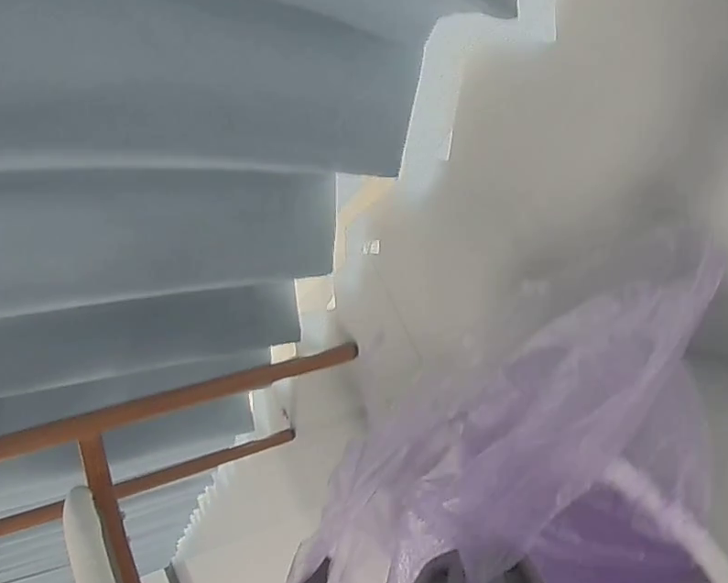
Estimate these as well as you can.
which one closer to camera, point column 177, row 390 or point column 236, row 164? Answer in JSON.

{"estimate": "point column 236, row 164"}

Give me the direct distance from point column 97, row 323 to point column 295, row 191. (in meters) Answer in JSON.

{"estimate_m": 0.321}

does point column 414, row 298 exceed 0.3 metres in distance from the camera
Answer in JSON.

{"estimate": true}

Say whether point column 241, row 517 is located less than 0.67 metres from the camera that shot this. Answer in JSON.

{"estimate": false}

